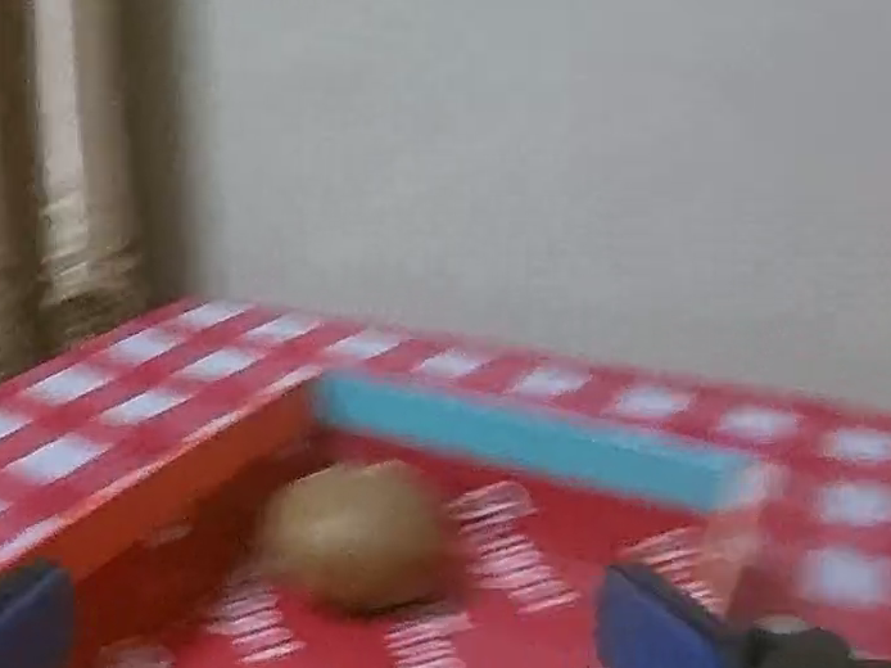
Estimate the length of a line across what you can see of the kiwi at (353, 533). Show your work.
Physical span ≈ 5.1 cm
Opposite edges: (350, 463), (358, 617)
Span in pixels = √((358 − 350)² + (617 − 463)²) = 154 px
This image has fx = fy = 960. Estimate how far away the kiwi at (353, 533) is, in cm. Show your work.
Distance = focal length × physical span ÷ span in pixels = 960 × 5.1 ÷ 154 = 31.8 cm
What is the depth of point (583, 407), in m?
0.462
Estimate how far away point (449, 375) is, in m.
0.508
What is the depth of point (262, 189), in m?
0.649
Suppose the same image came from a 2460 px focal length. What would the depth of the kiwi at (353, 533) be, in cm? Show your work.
Distance = focal length × physical span ÷ span in pixels = 2460 × 5.1 ÷ 154 = 81.5 cm
